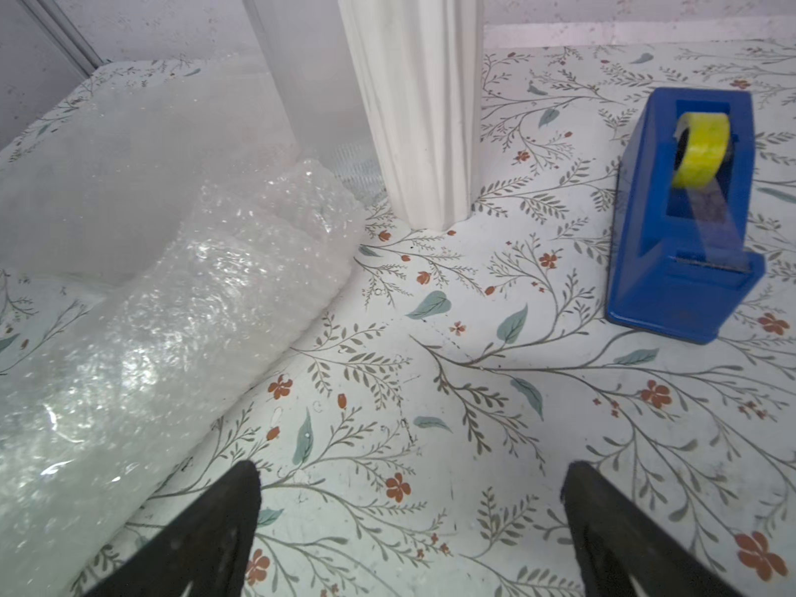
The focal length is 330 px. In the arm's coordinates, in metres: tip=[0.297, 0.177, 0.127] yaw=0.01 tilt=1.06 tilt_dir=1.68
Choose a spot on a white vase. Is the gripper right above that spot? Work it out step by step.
White vase: pixel (415, 42)
Where the gripper would land: (449, 507)
Error right in the picture ≈ 0.005 m (as if seen from straight overhead; perspective puts the point's pixel left of the landing spot)
Error up in the picture ≈ 0.184 m
Picture right, in the arm's axes = (cos(yaw), sin(yaw)) = (cos(0.01), sin(0.01)) = (1.000, 0.010)
Picture up, in the arm's axes = (-sin(yaw), cos(yaw)) = (-0.010, 1.000)
Move = error right · picture right + error up · picture up = 0.005 · (1.000, 0.010) + 0.184 · (-0.010, 1.000) = (0.003, 0.184) m
New position = tip + move = (0.297, 0.177) + (0.003, 0.184) = (0.300, 0.361) m
Distance to move = √(0.003² + 0.184²) = 0.184 m
Lined up (within 0.02 m)? 0.184 ≥ 0.02, so no
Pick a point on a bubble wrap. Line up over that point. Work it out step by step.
Bubble wrap: pixel (66, 444)
Where the gripper would land: (449, 507)
Error right in the picture ≈ -0.185 m
Error up in the picture ≈ 0.022 m
Picture right, in the arm's axes = (cos(yaw), sin(yaw)) = (cos(0.01), sin(0.01)) = (1.000, 0.010)
Picture up, in the arm's axes = (-sin(yaw), cos(yaw)) = (-0.010, 1.000)
Move = error right · picture right + error up · picture up = -0.185 · (1.000, 0.010) + 0.022 · (-0.010, 1.000) = (-0.185, 0.020) m
New position = tip + move = (0.297, 0.177) + (-0.185, 0.020) = (0.112, 0.197) m
Distance to move = √((-0.185)² + 0.020²) = 0.186 m
Lined up to begin with (within 0.02 m)? 0.186 ≥ 0.02, so no
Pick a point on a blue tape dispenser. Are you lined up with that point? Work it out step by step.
Blue tape dispenser: pixel (683, 272)
Where the gripper would land: (449, 507)
Error right in the picture ≈ 0.133 m
Error up in the picture ≈ 0.096 m
Picture right, in the arm's axes = (cos(yaw), sin(yaw)) = (cos(0.01), sin(0.01)) = (1.000, 0.010)
Picture up, in the arm's axes = (-sin(yaw), cos(yaw)) = (-0.010, 1.000)
Move = error right · picture right + error up · picture up = 0.133 · (1.000, 0.010) + 0.096 · (-0.010, 1.000) = (0.132, 0.097) m
New position = tip + move = (0.297, 0.177) + (0.132, 0.097) = (0.429, 0.274) m
Distance to move = √(0.132² + 0.097²) = 0.164 m
Lined up (within 0.02 m)? 0.164 ≥ 0.02, so no
